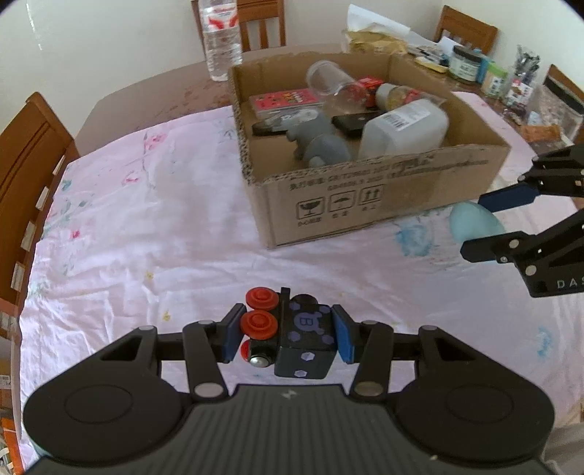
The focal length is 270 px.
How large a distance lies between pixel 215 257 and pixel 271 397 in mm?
174

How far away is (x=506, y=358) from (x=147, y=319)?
30.1cm

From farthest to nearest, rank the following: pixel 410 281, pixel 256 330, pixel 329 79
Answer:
pixel 329 79, pixel 410 281, pixel 256 330

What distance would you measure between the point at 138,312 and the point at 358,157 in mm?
237

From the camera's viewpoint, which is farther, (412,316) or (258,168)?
(258,168)

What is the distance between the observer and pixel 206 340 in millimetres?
88

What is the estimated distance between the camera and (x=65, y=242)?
238mm

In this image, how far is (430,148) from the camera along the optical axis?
21.5 centimetres

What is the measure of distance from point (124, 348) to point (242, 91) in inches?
13.72

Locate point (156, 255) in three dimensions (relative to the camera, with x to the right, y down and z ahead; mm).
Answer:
(-118, 8, 222)

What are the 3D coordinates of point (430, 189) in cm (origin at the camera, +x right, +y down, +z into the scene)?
(12.0, -4.8, 20.5)

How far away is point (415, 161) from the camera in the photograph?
17.5 centimetres

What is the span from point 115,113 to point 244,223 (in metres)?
0.419

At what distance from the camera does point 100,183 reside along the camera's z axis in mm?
286

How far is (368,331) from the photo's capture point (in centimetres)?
10.3

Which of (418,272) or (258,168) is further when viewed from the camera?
(258,168)

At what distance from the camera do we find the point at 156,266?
0.708 ft

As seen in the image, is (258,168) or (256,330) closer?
(256,330)

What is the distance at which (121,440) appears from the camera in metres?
0.037

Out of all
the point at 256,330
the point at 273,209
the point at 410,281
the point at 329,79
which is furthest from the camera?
the point at 329,79

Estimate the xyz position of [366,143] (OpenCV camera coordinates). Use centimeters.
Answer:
(6.7, -8.8, 21.5)

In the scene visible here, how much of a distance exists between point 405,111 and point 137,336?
24.8cm

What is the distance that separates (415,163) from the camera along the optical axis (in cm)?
17.6
